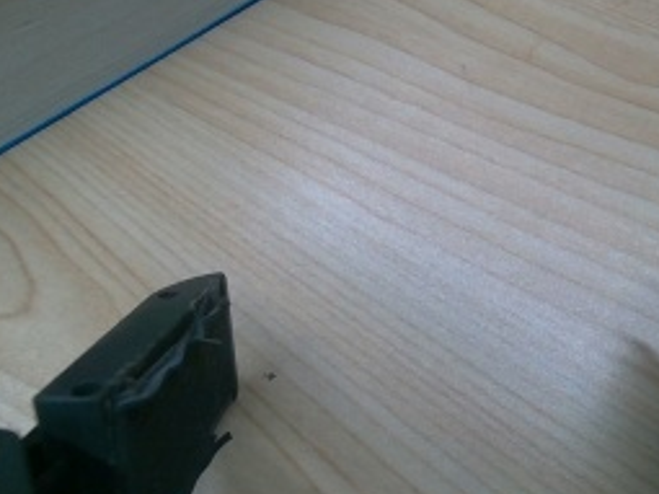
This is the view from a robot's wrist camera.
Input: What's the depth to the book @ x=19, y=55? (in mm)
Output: About 129 mm.
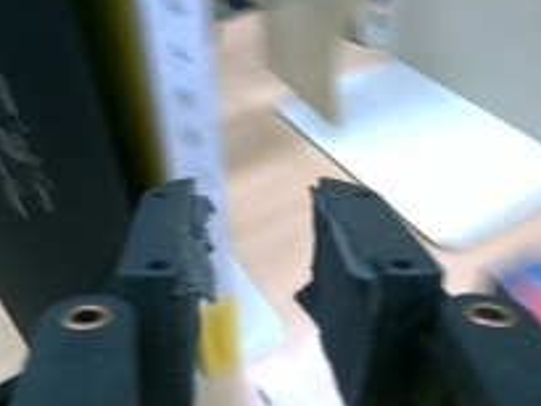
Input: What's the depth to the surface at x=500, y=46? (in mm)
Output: About 283 mm.
